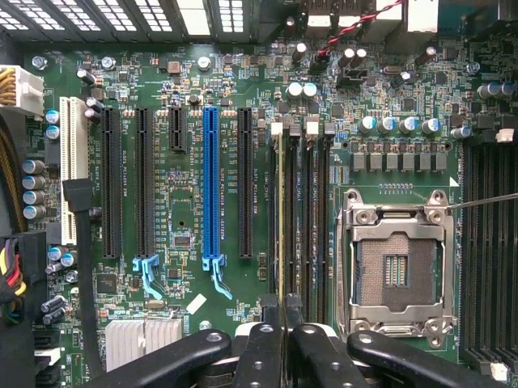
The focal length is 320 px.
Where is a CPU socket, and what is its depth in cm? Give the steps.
Pixel: (394, 252)
Edge pixels: (336, 268), (453, 269)
Apparent size = √((453 - 336)² + (269 - 268)²) = 117 px
Physical size ≈ 7.6 cm
Distance from the camera = focal length · physical size / apparent size = 320 · 7.6 / 117 = 20.8 cm
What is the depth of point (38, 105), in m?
0.188
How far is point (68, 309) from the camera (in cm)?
19.8
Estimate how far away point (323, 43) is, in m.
0.198
